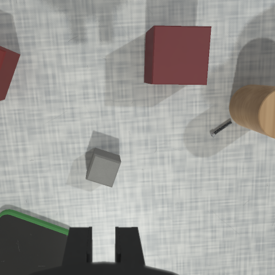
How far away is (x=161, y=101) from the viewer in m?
0.266

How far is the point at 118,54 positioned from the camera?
0.829ft

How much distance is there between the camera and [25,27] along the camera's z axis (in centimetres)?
23.9

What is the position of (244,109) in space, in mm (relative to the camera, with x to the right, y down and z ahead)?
(83, -22, 246)

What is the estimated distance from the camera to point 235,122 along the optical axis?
0.278m

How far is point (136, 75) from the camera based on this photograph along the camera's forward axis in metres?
0.258

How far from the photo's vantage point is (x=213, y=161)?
0.929 feet

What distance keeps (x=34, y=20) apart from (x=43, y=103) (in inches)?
2.67

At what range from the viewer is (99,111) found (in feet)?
0.856

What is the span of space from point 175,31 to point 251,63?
0.290ft

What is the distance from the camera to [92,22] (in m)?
0.245

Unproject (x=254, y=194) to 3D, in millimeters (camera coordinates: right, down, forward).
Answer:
(109, 54, 295)

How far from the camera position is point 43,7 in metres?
0.238

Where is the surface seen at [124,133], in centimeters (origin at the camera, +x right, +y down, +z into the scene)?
(-1.2, -0.4, 26.8)
